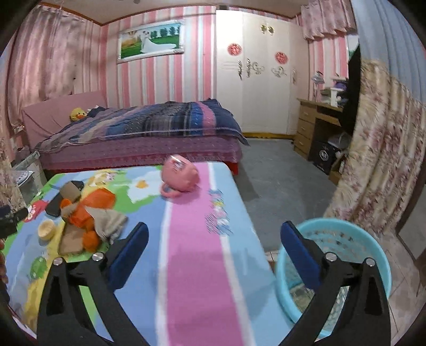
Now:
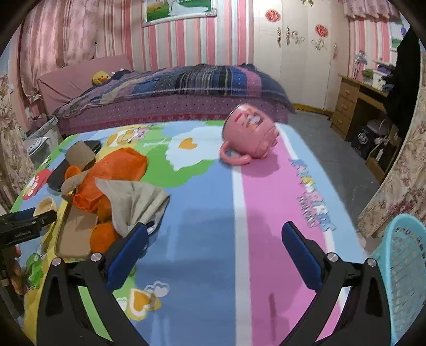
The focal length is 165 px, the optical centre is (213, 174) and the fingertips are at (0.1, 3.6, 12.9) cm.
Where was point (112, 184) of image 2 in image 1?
[95, 210]
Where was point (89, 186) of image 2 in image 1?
[80, 211]
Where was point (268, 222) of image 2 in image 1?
[181, 231]
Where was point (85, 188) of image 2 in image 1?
[77, 212]
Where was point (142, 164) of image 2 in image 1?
[112, 198]
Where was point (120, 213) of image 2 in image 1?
[99, 226]
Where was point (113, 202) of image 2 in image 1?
[96, 220]
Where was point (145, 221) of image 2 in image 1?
[113, 230]
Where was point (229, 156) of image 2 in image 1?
[166, 191]
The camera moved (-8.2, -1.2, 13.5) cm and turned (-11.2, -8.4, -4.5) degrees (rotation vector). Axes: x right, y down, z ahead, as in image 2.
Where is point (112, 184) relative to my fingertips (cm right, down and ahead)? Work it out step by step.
Same point in image 1: (95, 210)
Lens distortion: too large to triangulate
Depth by eye ~ 16.2 cm
Right of the camera ~ -11.6 cm
Down from the camera ~ 1.1 cm
From the fingertips = (right, down, depth) - fingertips = (-11.6, 1.1, 16.2) - (0.1, 3.6, 12.9) = (-11.7, -2.5, 3.3) cm
If I closed now, would that point be between the fingertips? no
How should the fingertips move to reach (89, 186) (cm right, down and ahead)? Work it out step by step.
Same point in image 1: (80, 211)
Lens distortion: too large to triangulate
Depth by eye ~ 16.6 cm
Right of the camera ~ -15.9 cm
Down from the camera ~ 1.6 cm
From the fingertips = (right, down, depth) - fingertips = (-15.9, 1.6, 16.6) - (0.1, 3.6, 12.9) = (-16.0, -2.0, 3.7) cm
If I closed now, would that point be between the fingertips? no
